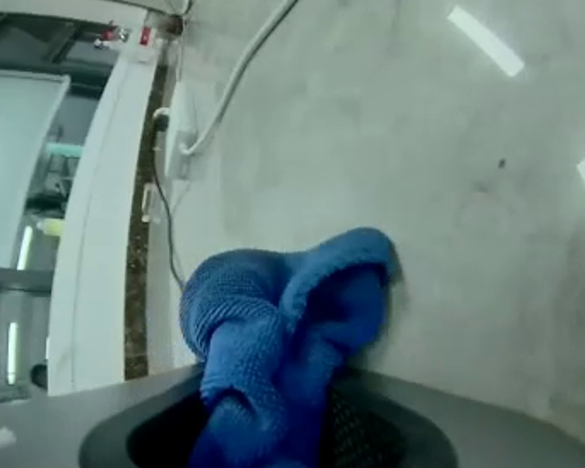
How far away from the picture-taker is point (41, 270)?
89.9cm

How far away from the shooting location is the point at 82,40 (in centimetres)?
164.3

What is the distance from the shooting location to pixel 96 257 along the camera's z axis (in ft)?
2.947

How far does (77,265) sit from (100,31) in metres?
2.463

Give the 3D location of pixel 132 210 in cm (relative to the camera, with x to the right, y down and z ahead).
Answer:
(-72.2, -10.9, 105.5)

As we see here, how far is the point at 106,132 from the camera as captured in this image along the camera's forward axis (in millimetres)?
1139

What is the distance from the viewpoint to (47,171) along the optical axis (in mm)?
1169

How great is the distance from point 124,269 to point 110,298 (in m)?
0.132

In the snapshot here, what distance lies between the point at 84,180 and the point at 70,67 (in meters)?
1.301

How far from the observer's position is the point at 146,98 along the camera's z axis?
4.444ft

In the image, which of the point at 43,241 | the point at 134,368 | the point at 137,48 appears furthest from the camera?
the point at 137,48

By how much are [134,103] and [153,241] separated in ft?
3.047

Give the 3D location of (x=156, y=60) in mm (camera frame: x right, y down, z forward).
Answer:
(-936, -1233, 1498)

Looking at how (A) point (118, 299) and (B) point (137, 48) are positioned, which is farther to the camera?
(B) point (137, 48)

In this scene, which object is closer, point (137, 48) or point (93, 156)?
point (93, 156)

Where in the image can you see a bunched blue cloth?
(274,352)

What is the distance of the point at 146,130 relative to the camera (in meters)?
1.263

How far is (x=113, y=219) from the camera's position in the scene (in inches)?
39.21
